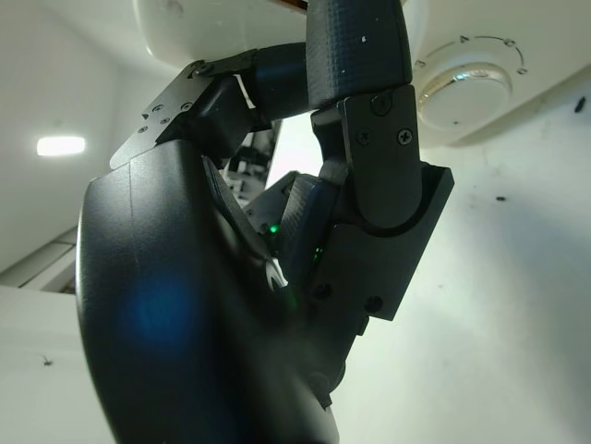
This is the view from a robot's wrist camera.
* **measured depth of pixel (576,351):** 9.7 cm
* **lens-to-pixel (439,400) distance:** 14.6 cm
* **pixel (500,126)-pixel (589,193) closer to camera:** pixel (589,193)
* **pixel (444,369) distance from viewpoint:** 14.7 cm
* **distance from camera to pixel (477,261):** 14.1 cm
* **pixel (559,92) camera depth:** 11.8 cm
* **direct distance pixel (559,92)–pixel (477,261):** 8.4 cm
